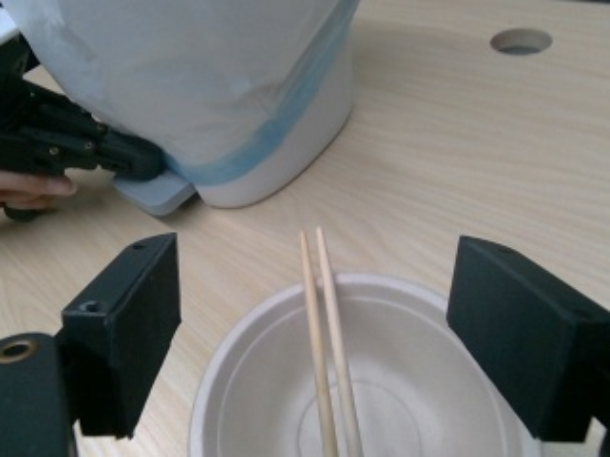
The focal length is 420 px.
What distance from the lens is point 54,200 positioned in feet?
1.17

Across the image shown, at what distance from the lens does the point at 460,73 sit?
1.225 feet

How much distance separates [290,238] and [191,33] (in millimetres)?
144

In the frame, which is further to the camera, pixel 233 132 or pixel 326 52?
pixel 326 52

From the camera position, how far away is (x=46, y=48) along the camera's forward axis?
219 mm

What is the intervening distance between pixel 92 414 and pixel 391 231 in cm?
22.8

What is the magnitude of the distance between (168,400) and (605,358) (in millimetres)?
211

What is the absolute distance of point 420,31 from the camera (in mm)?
431

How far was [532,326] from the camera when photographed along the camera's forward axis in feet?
0.25

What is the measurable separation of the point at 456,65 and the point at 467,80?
0.086 ft

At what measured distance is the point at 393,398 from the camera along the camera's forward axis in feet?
0.68

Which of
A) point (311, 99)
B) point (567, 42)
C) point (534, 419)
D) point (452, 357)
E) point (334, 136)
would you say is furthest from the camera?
point (567, 42)

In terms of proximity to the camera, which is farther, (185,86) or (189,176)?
(189,176)

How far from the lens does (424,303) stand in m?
0.19

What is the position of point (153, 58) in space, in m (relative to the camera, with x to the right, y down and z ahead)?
(-0.074, -0.083, 0.195)

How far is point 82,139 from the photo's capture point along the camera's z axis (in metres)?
0.28

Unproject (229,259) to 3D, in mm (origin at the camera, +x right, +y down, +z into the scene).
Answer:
(-52, 22, 282)

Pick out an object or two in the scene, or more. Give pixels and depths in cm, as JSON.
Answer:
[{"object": "white bowl", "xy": [252, 379], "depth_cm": 19.6}]
